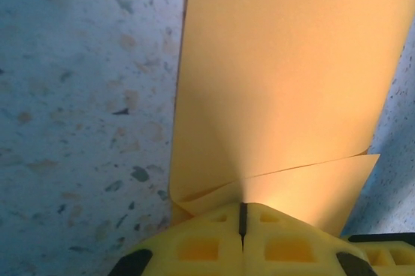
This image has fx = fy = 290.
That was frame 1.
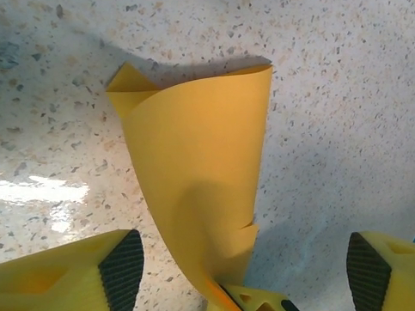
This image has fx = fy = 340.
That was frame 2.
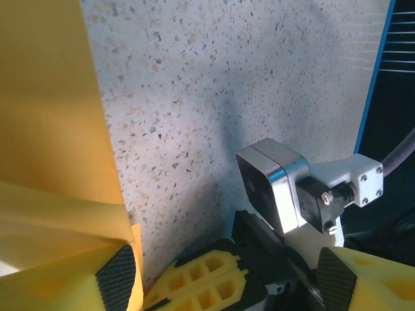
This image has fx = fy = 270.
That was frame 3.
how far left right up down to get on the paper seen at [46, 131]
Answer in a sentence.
The end effector points straight at the paper seen at [46, 131] after shifting 2.4 inches to the left and 1.6 inches up.
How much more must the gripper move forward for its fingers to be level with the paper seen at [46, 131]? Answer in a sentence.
Only counting the approach direction, the paper seen at [46, 131] is forward of the fingertip plane by 0.6 inches.
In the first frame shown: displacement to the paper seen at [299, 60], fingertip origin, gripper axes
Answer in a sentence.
In the end effector's own frame, reaching the paper seen at [299, 60] takes a move of 0.7 inches to the right, 1.8 inches up and 0.7 inches forward.
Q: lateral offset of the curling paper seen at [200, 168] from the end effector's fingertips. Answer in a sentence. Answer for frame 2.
Lining my fingers up with the curling paper seen at [200, 168] takes a sideways move of 0.8 inches to the left.
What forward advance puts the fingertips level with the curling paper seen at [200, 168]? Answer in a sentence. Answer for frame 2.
Along the gripper's pointing direction, the curling paper seen at [200, 168] lies ahead of the fingertips by 2.6 inches.
